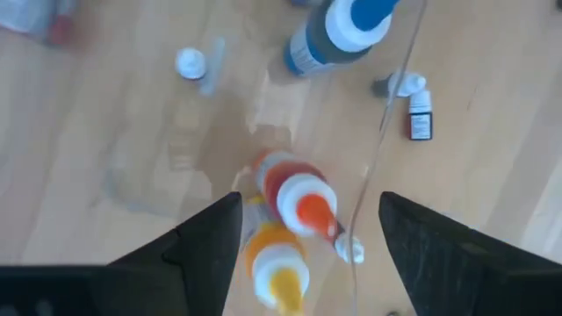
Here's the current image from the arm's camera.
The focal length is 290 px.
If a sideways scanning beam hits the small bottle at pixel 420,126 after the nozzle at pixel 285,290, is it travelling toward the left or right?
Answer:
right
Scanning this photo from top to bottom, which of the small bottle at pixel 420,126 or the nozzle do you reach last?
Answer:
the nozzle
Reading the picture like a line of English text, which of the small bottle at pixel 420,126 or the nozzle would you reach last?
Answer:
the small bottle
